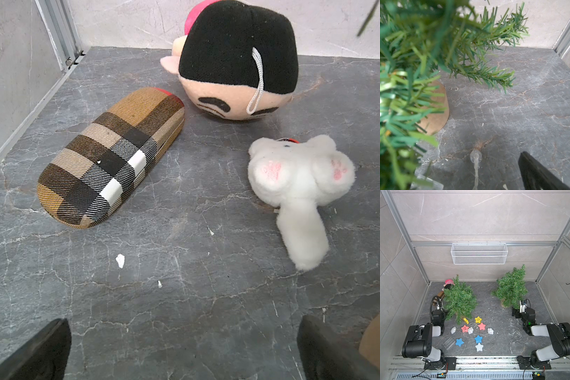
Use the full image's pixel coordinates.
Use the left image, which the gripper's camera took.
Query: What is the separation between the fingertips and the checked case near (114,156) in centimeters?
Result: 13.7
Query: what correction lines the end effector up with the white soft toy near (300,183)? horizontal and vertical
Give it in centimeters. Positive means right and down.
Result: 8.2, -2.4
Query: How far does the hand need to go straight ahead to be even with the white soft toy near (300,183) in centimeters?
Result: 9.2
